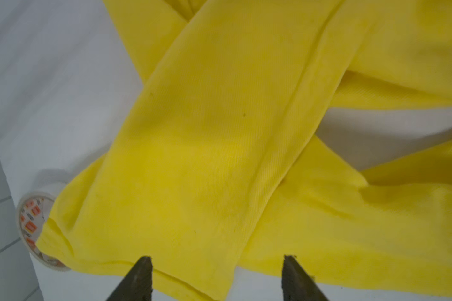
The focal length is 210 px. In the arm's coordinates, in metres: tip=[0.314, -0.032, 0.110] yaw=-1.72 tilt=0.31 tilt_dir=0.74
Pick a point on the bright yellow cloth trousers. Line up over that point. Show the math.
Bright yellow cloth trousers: pixel (217, 188)
Spot straight below the gripper: (227, 190)
Offset right in the image ≈ -0.007 m
Offset up in the image ≈ 0.001 m
Image right, in the arm's axes = (cos(yaw), sin(yaw)) = (cos(-1.72), sin(-1.72)) = (-0.149, -0.989)
Image up, in the arm's axes = (-sin(yaw), cos(yaw)) = (0.989, -0.149)
Move = offset right · image right + offset up · image up = -0.007 · (-0.149, -0.989) + 0.001 · (0.989, -0.149) = (0.002, 0.007) m
Goal = tip + move = (0.314, -0.032) + (0.002, 0.007) = (0.316, -0.025) m
Distance to move = √(0.002² + 0.007²) = 0.007 m
Lined up before moving (within 0.02 m)? 0.007 < 0.02, so yes
